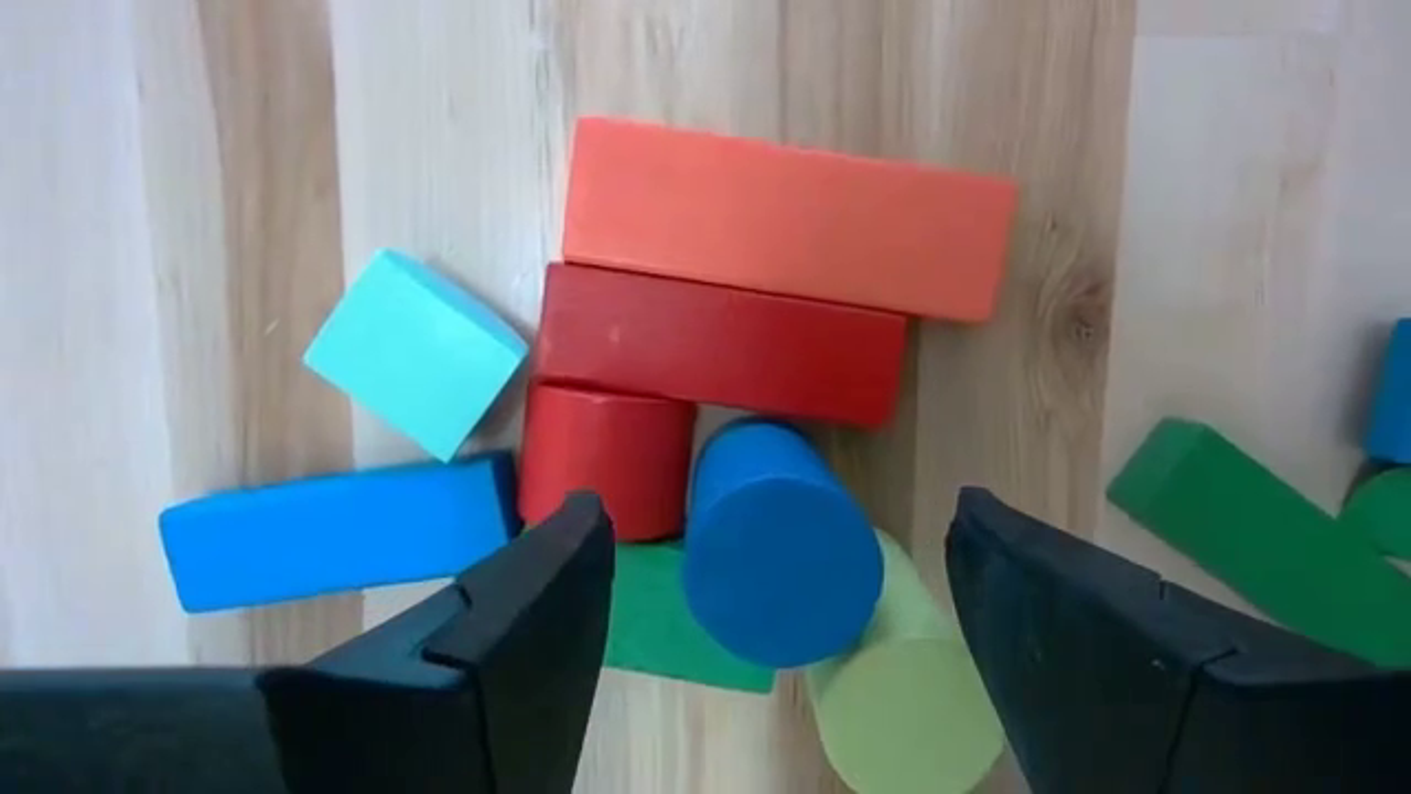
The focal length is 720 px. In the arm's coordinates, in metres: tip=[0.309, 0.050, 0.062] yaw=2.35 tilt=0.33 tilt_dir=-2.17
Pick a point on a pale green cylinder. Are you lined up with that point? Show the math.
Pale green cylinder: pixel (916, 706)
Where the gripper would land: (778, 528)
Gap right in the image: about 0.021 m
Gap up in the image: about -0.028 m
Image right, in the arm's axes = (cos(yaw), sin(yaw)) = (cos(2.35), sin(2.35)) = (-0.703, 0.711)
Image up, in the arm's axes = (-sin(yaw), cos(yaw)) = (-0.711, -0.703)
Move = gap right * image right + gap up * image up = 0.021 * (-0.703, 0.711) + (-0.028) * (-0.711, -0.703) = (0.005, 0.035) m
Target = tip + move = (0.309, 0.050) + (0.005, 0.035) = (0.314, 0.085) m
Distance to move = sqrt(0.005^2 + 0.035^2) = 0.035 m
Lined up (within 0.02 m)? 0.035 >= 0.02, so no
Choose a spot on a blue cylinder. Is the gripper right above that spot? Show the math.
Blue cylinder: pixel (770, 541)
Where the gripper would land: (778, 528)
Gap right in the image: about -0.001 m
Gap up in the image: about -0.002 m
Image right, in the arm's axes = (cos(yaw), sin(yaw)) = (cos(2.35), sin(2.35)) = (-0.703, 0.711)
Image up, in the arm's axes = (-sin(yaw), cos(yaw)) = (-0.711, -0.703)
Move = gap right * image right + gap up * image up = -0.001 * (-0.703, 0.711) + (-0.002) * (-0.711, -0.703) = (0.002, 0.001) m
Target = tip + move = (0.309, 0.050) + (0.002, 0.001) = (0.311, 0.051) m
Distance to move = sqrt(0.002^2 + 0.001^2) = 0.002 m
Lined up (within 0.02 m)? 0.002 < 0.02, so yes
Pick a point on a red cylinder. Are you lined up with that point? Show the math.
Red cylinder: pixel (607, 451)
Where the gripper would land: (778, 528)
Gap right in the image: about -0.034 m
Gap up in the image: about 0.008 m
Image right, in the arm's axes = (cos(yaw), sin(yaw)) = (cos(2.35), sin(2.35)) = (-0.703, 0.711)
Image up, in the arm's axes = (-sin(yaw), cos(yaw)) = (-0.711, -0.703)
Move = gap right * image right + gap up * image up = -0.034 * (-0.703, 0.711) + 0.008 * (-0.711, -0.703) = (0.018, -0.030) m
Target = tip + move = (0.309, 0.050) + (0.018, -0.030) = (0.327, 0.020) m
Distance to move = sqrt(0.018^2 + (-0.030)^2) = 0.035 m
Lined up (within 0.02 m)? 0.035 >= 0.02, so no
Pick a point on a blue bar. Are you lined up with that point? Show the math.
Blue bar: pixel (331, 530)
Where the gripper would land: (778, 528)
Gap right in the image: about -0.095 m
Gap up in the image: about -0.009 m
Image right, in the arm's axes = (cos(yaw), sin(yaw)) = (cos(2.35), sin(2.35)) = (-0.703, 0.711)
Image up, in the arm's axes = (-sin(yaw), cos(yaw)) = (-0.711, -0.703)
Move = gap right * image right + gap up * image up = -0.095 * (-0.703, 0.711) + (-0.009) * (-0.711, -0.703) = (0.073, -0.061) m
Target = tip + move = (0.309, 0.050) + (0.073, -0.061) = (0.382, -0.011) m
Distance to move = sqrt(0.073^2 + (-0.061)^2) = 0.095 m
Lined up (within 0.02 m)? 0.095 >= 0.02, so no
